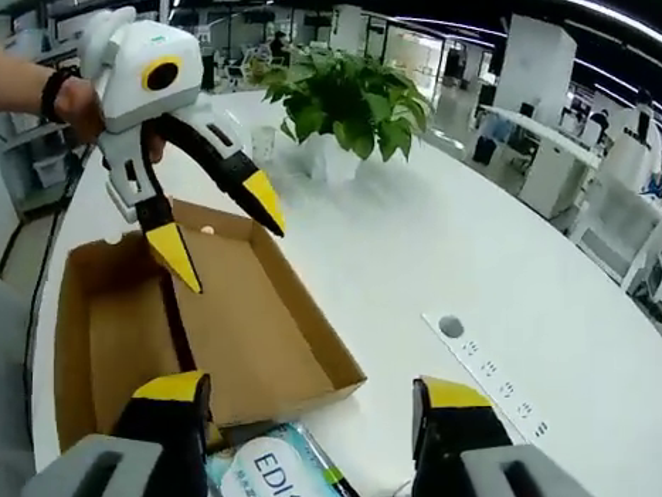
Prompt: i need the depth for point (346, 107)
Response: 551 millimetres, roughly.

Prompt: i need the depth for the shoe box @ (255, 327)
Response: 326 millimetres, roughly.

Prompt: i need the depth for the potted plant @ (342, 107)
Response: 551 millimetres, roughly.

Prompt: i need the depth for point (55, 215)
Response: 1575 millimetres, roughly.

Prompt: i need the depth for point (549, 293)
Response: 487 millimetres, roughly.

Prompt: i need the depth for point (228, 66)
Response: 4312 millimetres, roughly.

